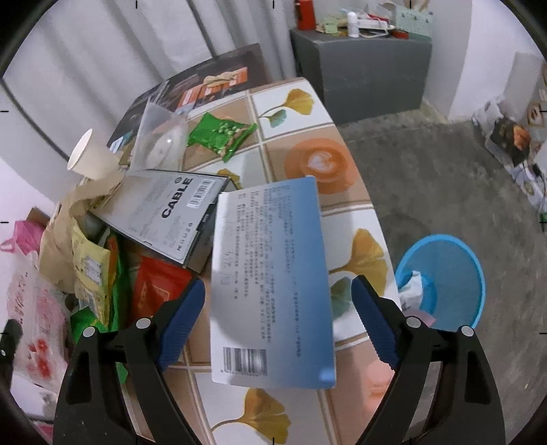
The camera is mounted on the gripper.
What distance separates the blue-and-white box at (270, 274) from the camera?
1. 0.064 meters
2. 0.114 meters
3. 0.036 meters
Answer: 2.
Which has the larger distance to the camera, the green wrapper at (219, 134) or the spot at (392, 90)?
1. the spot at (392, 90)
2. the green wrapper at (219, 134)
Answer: 1.
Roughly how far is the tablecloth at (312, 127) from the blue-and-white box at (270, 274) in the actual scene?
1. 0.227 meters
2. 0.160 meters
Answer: 2.
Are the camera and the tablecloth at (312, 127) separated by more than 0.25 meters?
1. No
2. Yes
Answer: 1.
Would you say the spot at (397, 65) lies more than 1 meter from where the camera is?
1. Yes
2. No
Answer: 2.
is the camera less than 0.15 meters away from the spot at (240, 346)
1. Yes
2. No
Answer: 1.
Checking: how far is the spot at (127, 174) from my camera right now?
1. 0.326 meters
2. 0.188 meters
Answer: 2.
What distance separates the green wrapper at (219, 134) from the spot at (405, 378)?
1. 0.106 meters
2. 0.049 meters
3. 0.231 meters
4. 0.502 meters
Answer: 3.
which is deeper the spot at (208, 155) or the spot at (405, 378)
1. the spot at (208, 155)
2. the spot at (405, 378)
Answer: 1.
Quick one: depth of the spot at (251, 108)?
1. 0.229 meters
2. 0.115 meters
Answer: 1.
